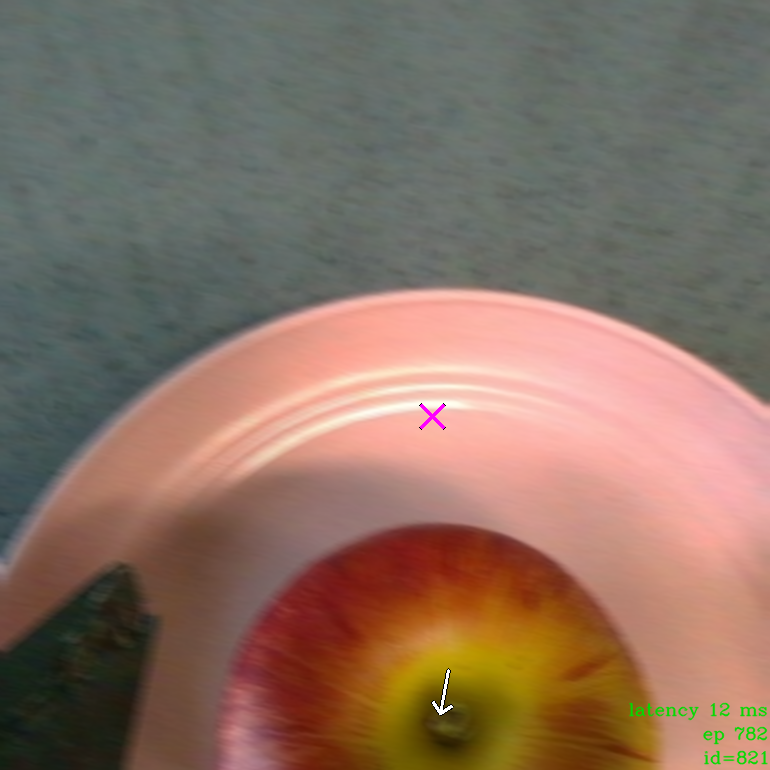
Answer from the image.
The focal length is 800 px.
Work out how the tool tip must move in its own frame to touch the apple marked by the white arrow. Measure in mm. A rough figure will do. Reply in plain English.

1 mm left, 29 mm down and 2 mm forward, relative to the hand.

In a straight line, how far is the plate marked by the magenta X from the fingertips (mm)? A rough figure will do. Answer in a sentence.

I'd put it at 106 mm.

